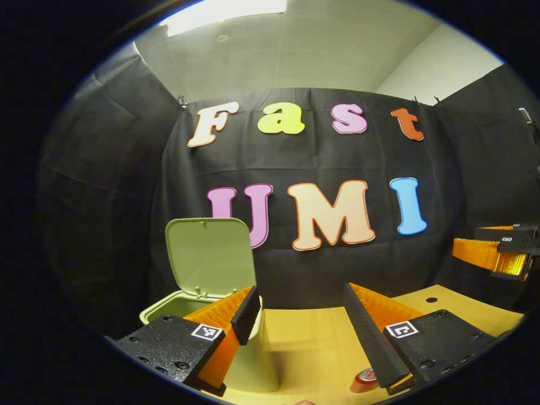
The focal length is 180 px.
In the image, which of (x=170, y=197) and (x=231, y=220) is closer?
(x=231, y=220)

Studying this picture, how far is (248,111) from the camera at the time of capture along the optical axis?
2.737ft

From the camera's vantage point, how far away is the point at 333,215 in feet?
2.208

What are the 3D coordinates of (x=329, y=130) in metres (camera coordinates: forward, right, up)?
(0.752, 0.266, 0.388)

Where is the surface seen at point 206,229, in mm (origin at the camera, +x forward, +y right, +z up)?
(337, -128, -58)

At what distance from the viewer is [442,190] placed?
55.4 cm

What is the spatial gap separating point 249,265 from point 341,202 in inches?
19.39

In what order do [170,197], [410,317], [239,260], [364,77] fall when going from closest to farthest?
1. [410,317]
2. [239,260]
3. [170,197]
4. [364,77]

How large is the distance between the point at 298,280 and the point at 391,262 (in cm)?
40.9

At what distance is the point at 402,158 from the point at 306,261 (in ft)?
2.290

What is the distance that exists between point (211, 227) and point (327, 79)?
236.4 centimetres

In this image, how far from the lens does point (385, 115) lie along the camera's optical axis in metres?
0.709

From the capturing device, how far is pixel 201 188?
798mm

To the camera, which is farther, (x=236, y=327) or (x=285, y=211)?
(x=285, y=211)

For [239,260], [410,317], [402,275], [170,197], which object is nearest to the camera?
[410,317]

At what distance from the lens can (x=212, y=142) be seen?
32.46 inches

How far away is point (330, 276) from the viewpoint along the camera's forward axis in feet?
2.097

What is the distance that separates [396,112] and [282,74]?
167.5cm

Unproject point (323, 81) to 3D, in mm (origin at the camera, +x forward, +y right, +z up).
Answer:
(1714, 584, 1756)

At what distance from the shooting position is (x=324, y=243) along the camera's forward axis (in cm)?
66.3

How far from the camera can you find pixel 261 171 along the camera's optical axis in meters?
0.752

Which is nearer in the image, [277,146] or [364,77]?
[277,146]

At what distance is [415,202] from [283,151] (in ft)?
2.138
